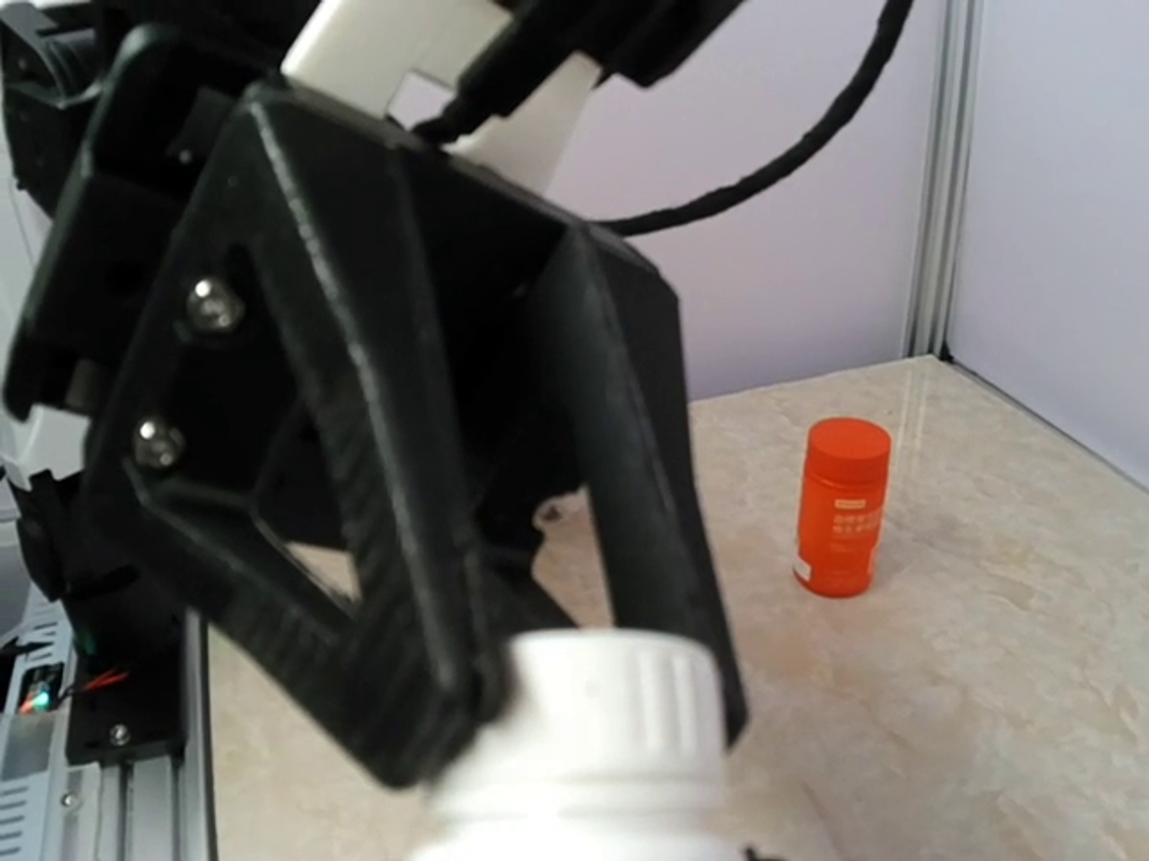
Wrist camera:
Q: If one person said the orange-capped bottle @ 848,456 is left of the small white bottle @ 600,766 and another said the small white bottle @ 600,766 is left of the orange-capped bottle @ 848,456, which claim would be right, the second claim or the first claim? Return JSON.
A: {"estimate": "the second claim"}
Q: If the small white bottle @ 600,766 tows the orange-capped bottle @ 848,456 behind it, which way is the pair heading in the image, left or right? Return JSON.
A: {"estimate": "left"}
